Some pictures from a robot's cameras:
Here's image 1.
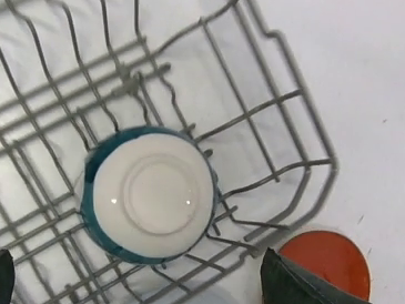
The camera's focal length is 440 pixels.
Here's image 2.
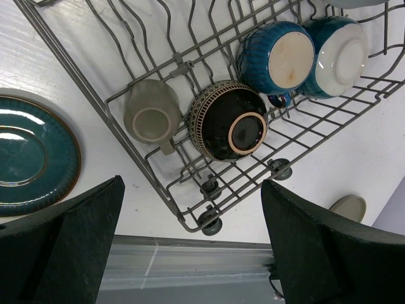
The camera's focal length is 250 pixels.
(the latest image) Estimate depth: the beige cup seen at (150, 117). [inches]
It's 10.0 inches away.
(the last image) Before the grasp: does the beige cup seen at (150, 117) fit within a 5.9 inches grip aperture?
Yep
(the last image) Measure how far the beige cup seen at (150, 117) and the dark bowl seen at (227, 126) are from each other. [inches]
It comes to 3.5 inches.
